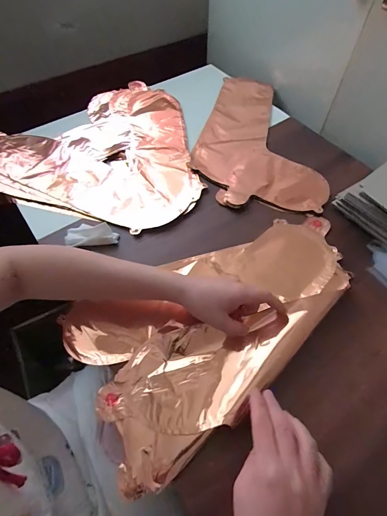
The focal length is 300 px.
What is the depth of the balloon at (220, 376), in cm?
40.6
